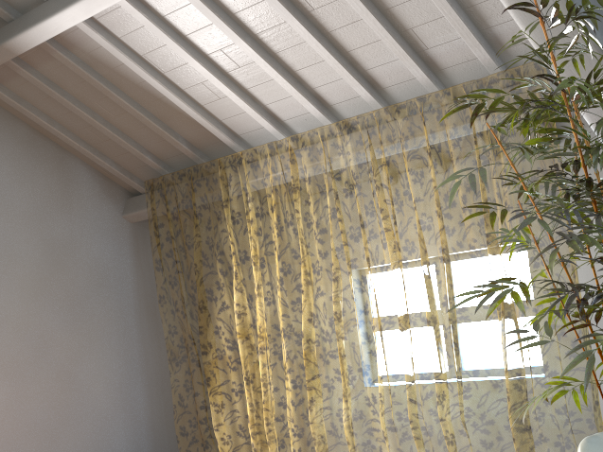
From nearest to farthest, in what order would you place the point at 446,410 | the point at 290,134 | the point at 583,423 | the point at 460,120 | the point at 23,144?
the point at 290,134 < the point at 23,144 < the point at 583,423 < the point at 460,120 < the point at 446,410

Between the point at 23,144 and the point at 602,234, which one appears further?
the point at 23,144

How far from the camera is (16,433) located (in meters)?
6.24

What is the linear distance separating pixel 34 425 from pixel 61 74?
2.68 meters

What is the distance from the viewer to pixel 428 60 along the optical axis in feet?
17.4

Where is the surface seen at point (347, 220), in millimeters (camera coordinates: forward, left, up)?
(14922, -818, 89)

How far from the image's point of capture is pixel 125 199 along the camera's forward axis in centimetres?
749

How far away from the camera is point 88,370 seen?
6.86 m

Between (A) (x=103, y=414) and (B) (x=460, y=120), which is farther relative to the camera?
(B) (x=460, y=120)

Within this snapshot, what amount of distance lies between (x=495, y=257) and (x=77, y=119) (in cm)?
1397

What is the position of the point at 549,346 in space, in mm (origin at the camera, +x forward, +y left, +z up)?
(12077, -3541, -1728)

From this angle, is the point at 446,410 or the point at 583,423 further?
the point at 446,410

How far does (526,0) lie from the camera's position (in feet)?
13.0

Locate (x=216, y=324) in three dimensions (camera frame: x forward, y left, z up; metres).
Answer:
(16.92, 1.73, -2.01)

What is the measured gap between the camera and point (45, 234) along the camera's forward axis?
677 centimetres

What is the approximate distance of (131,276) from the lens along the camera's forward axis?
291 inches

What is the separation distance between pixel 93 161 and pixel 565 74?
422 cm

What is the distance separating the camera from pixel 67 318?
6.78 meters

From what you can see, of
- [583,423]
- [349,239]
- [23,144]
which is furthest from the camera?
[349,239]

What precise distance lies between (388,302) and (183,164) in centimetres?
807

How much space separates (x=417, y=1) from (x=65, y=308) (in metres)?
3.77

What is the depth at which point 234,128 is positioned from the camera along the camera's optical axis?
20.8 ft

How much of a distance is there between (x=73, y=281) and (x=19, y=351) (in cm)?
77
